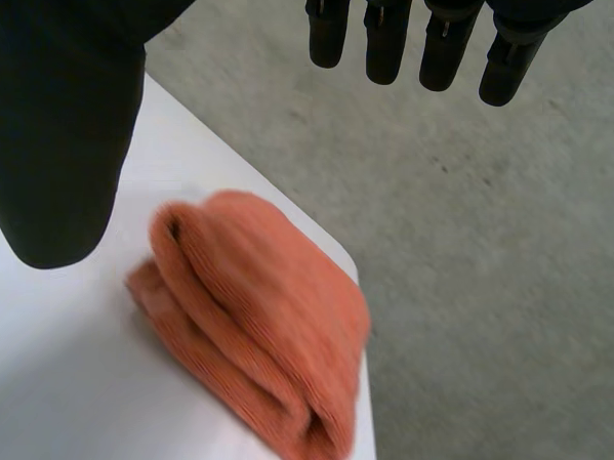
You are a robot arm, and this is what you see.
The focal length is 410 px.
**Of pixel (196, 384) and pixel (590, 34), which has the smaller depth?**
pixel (196, 384)

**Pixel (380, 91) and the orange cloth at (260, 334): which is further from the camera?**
pixel (380, 91)

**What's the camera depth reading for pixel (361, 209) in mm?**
679 millimeters

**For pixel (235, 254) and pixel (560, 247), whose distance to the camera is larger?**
pixel (560, 247)

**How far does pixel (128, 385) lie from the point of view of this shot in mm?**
226 millimeters

